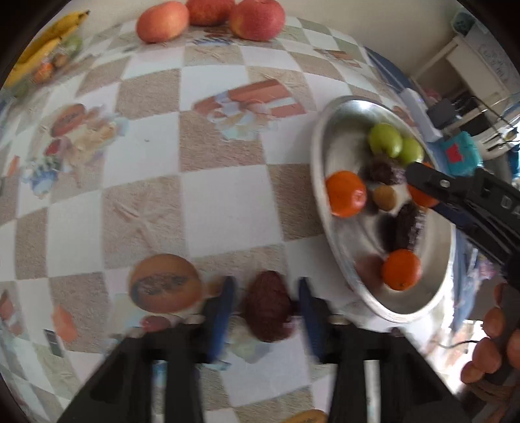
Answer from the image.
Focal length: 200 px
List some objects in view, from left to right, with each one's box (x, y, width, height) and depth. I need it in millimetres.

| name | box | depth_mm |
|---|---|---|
| dark red fruit | [243, 271, 51, 71] | 108 |
| silver metal tray | [311, 96, 144, 227] | 159 |
| orange fruit | [325, 171, 42, 46] | 131 |
| green fruit | [368, 123, 35, 35] | 161 |
| small brown nut | [373, 185, 24, 27] | 156 |
| orange fruit | [381, 249, 41, 42] | 136 |
| orange fruit | [407, 163, 33, 45] | 114 |

